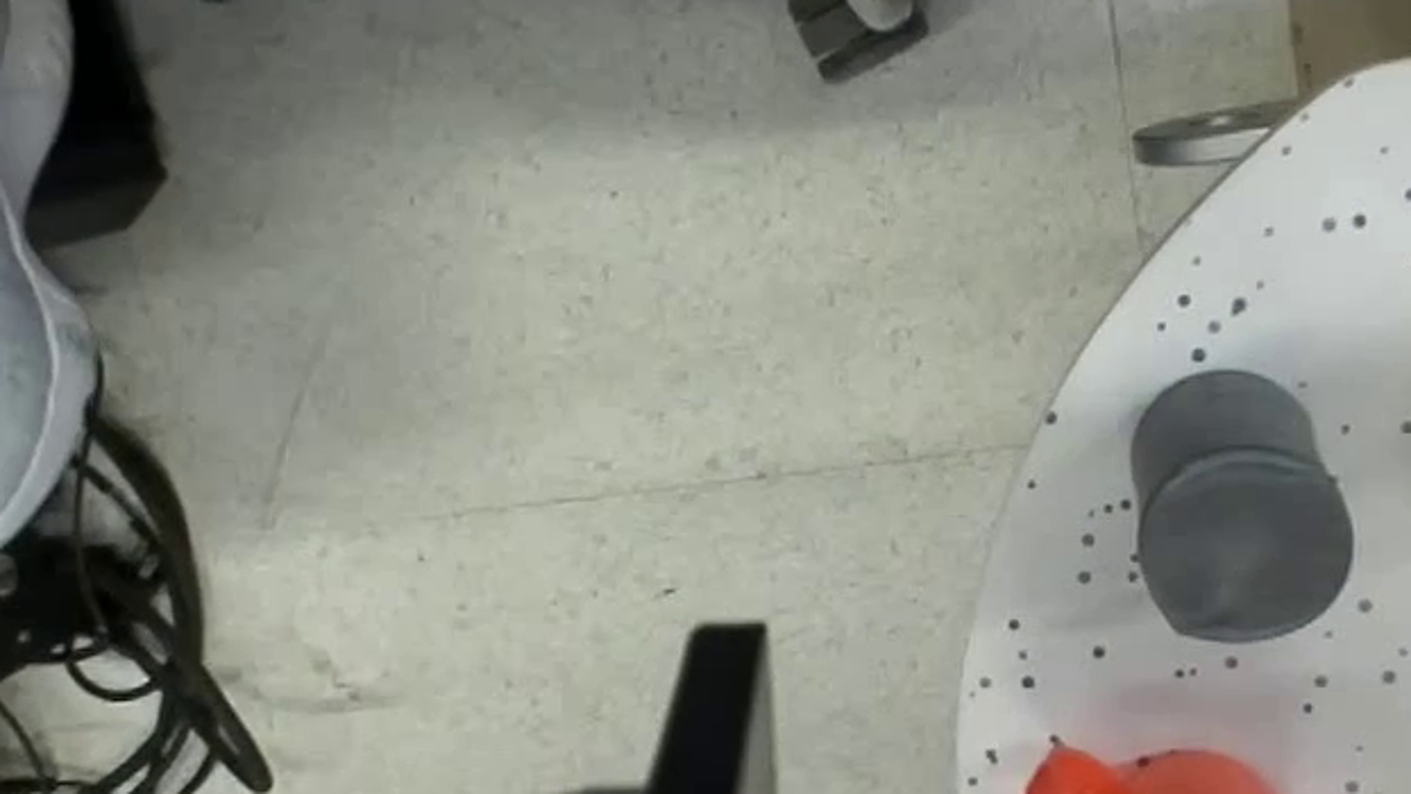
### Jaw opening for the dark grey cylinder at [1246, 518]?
Roughly 1.6 in

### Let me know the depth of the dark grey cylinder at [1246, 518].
Roughly 13.0 in

